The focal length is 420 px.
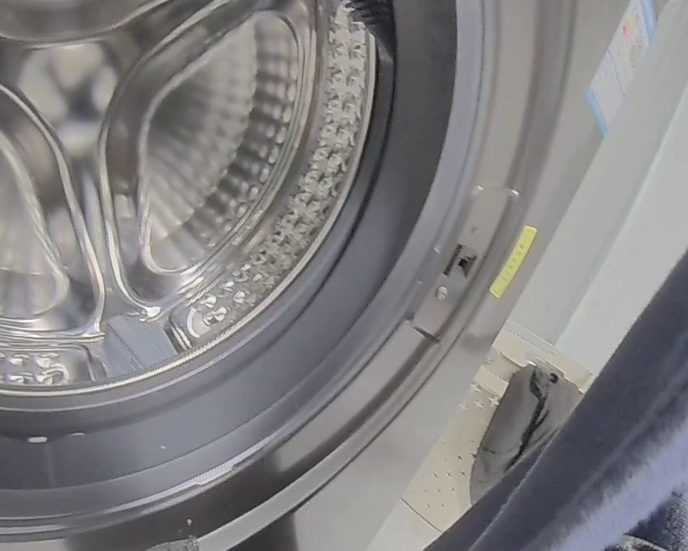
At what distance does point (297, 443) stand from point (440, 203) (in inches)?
6.07

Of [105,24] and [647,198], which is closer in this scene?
[105,24]

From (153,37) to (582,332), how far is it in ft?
7.92

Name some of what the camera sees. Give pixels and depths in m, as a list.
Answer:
- steel drum (47, 69): 0.298 m

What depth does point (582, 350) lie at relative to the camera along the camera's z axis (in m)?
2.11

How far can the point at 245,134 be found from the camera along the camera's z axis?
1.464 ft

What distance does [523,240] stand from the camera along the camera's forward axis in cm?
27.4

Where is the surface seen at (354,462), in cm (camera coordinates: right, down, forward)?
(0.6, 12.7, 27.0)

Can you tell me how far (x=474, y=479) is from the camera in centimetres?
59.3

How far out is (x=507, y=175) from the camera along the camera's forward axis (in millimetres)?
239

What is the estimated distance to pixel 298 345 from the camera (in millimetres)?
238

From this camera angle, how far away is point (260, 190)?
1.583ft

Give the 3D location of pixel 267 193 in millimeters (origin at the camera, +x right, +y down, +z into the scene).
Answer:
(-89, -95, 487)

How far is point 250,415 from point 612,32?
1.066 feet

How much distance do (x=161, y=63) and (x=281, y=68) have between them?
12.9 centimetres

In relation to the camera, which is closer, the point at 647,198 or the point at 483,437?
the point at 483,437

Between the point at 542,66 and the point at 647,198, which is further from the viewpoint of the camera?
the point at 647,198

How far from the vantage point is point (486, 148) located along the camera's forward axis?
22.1 centimetres
